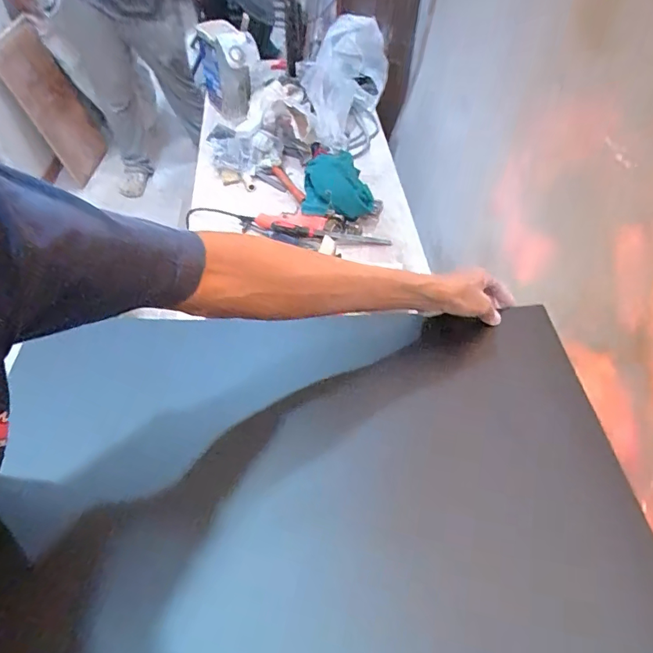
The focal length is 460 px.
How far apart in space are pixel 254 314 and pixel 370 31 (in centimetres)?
166.2

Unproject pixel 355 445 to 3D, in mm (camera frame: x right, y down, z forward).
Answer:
(32, 129, 499)

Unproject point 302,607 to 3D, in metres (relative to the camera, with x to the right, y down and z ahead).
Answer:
(-0.026, 0.300, 0.494)

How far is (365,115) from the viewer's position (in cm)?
192.3

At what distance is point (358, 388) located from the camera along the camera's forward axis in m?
0.521

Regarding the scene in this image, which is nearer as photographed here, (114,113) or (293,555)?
(293,555)

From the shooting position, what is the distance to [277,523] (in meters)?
0.507

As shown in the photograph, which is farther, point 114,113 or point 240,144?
point 114,113

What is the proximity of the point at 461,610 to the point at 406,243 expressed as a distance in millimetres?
980

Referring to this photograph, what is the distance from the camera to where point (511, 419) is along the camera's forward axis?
1.550 feet

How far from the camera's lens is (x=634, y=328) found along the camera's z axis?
70.9 centimetres

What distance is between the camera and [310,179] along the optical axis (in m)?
1.347

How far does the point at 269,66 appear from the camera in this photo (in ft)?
6.564

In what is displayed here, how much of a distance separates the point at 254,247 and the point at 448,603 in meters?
0.412

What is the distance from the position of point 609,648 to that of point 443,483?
204 millimetres

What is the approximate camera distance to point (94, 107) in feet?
7.284

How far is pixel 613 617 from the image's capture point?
1.427 feet

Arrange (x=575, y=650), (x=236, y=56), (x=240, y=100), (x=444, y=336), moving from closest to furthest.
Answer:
(x=575, y=650), (x=444, y=336), (x=236, y=56), (x=240, y=100)

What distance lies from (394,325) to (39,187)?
41.9 centimetres

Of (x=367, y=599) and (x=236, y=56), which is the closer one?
(x=367, y=599)

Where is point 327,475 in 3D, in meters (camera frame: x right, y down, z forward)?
(0.002, 0.162, 0.503)

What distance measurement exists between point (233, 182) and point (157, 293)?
3.809ft

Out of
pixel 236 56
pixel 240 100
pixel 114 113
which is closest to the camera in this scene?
pixel 236 56
